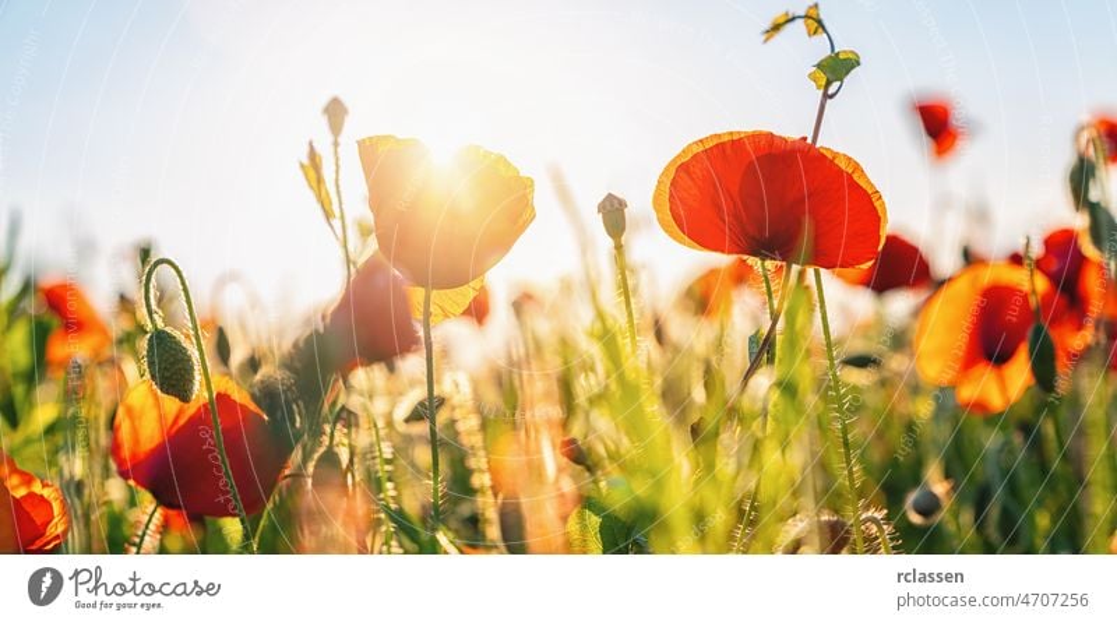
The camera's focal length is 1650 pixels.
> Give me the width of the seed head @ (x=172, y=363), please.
1.6 centimetres.
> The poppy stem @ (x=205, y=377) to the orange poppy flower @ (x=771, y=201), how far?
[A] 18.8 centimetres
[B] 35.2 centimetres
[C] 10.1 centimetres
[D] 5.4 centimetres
A
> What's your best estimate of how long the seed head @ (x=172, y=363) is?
2.4 centimetres.
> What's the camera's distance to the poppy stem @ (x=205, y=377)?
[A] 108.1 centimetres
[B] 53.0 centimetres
B
